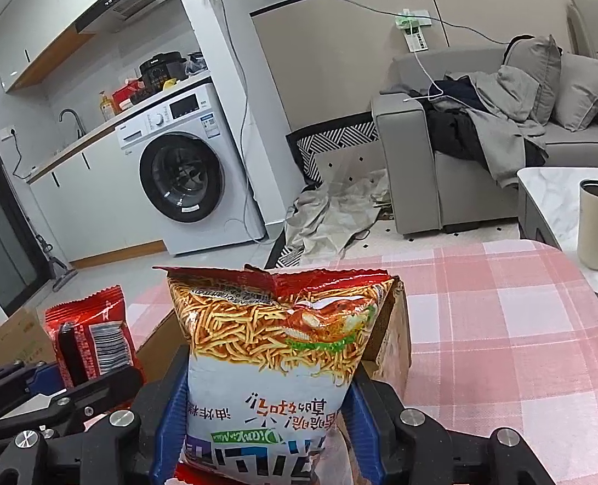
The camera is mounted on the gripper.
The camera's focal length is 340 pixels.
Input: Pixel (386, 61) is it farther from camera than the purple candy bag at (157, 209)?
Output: No purple candy bag visible
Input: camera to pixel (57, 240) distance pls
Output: About 2.31 m
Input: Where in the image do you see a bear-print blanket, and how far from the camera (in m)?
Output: Not in view
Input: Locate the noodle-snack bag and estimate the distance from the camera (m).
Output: (278, 374), 0.09 m
